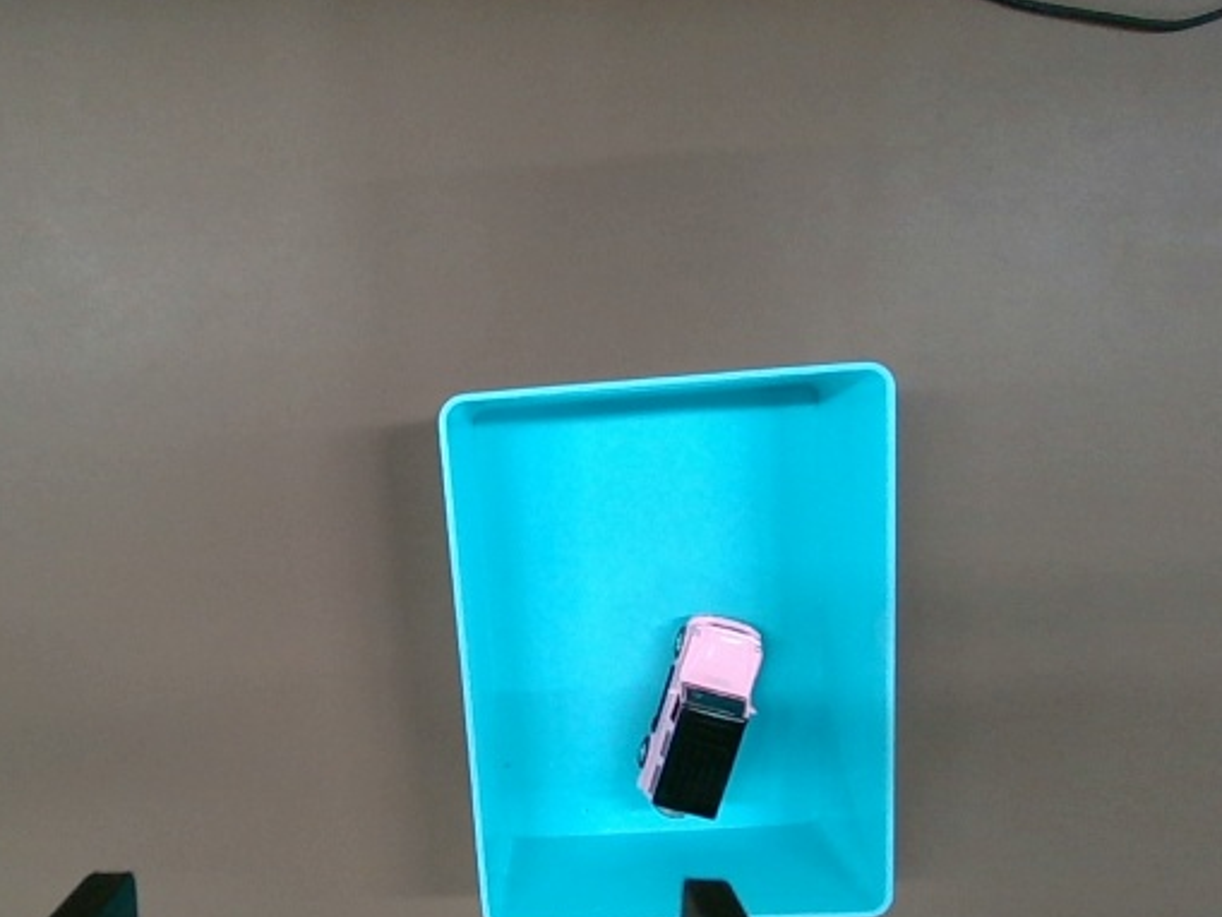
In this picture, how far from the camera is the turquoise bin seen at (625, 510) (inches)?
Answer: about 23.5 in
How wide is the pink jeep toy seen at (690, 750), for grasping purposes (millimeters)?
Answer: about 53 mm
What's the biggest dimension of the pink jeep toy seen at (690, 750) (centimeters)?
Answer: about 12.6 cm
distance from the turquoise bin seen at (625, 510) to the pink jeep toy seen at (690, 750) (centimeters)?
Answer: about 15.6 cm
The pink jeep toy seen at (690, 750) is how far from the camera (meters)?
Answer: about 0.570 m
